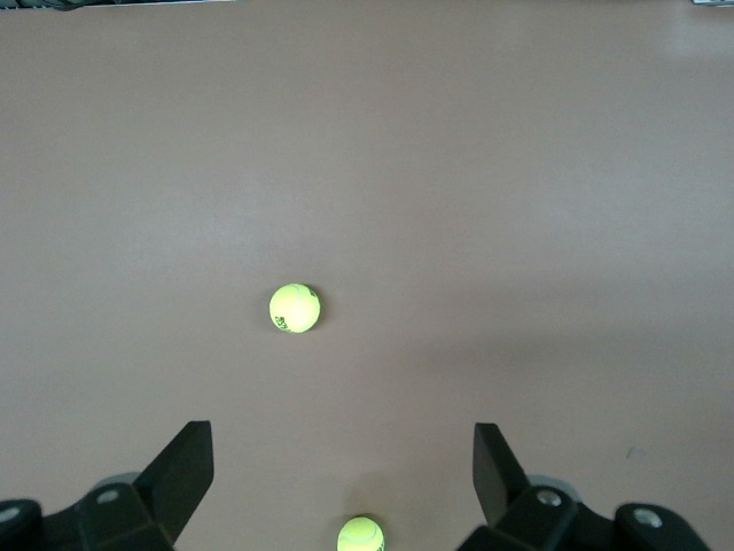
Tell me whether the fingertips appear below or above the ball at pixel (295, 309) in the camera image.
below

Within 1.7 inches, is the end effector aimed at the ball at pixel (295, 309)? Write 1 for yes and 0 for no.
0

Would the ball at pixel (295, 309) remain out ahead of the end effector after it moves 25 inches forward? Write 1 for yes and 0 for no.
0

